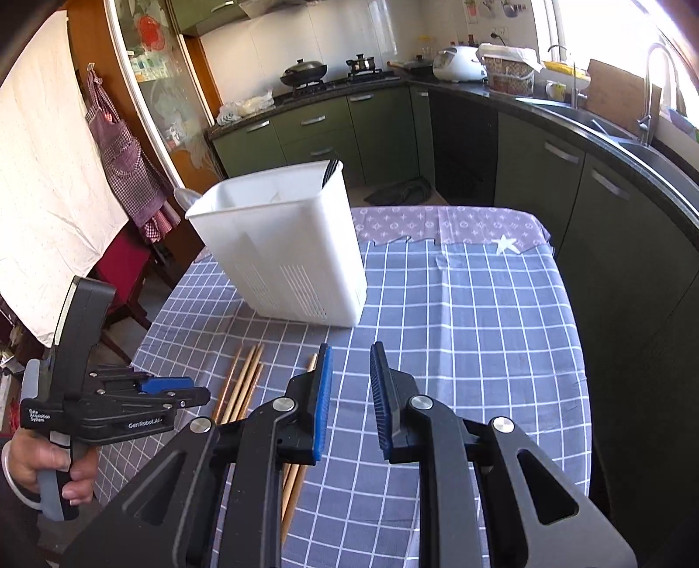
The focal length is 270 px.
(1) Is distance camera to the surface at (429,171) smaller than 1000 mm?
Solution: no
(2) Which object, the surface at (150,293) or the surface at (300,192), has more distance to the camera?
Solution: the surface at (150,293)
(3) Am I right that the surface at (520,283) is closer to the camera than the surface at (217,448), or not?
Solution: no
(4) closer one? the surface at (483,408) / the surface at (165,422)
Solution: the surface at (165,422)
